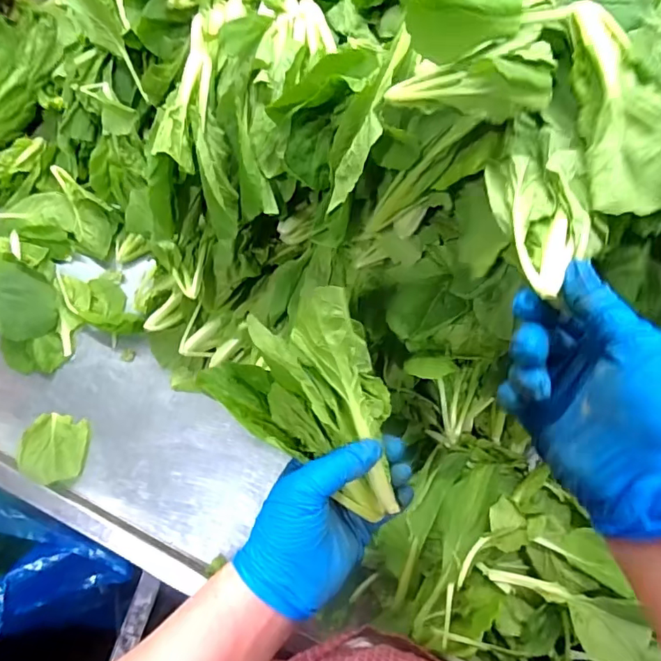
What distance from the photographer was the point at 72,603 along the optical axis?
59.7 cm

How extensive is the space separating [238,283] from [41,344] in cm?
24.4

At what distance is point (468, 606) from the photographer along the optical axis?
1.446 ft

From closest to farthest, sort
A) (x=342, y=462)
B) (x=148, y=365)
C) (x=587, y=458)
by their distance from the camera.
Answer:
(x=587, y=458)
(x=342, y=462)
(x=148, y=365)

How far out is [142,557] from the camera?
1.687 ft

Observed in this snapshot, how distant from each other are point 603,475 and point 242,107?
0.369m

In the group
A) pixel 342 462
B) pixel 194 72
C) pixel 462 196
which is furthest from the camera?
pixel 194 72

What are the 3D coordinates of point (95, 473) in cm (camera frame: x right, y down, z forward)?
(-24.6, 15.0, 53.6)

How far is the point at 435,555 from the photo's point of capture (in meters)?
0.461

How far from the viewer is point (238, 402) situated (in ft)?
1.219

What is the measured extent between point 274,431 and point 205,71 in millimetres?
322

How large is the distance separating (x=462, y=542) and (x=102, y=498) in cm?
35.9

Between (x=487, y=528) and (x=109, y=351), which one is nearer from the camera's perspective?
(x=487, y=528)

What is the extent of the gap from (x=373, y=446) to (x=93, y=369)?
1.245 feet

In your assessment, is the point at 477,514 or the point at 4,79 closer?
the point at 477,514

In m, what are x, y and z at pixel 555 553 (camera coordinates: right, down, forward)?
(0.203, 0.201, 0.462)

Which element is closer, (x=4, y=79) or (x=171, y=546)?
(x=171, y=546)

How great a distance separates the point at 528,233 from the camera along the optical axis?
0.993 feet

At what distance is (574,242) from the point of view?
295 millimetres

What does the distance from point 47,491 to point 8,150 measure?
42.4cm

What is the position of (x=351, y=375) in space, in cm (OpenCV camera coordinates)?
(1.4, 3.2, 36.0)

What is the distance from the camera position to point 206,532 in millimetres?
523

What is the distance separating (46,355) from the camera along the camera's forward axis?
1.885 ft
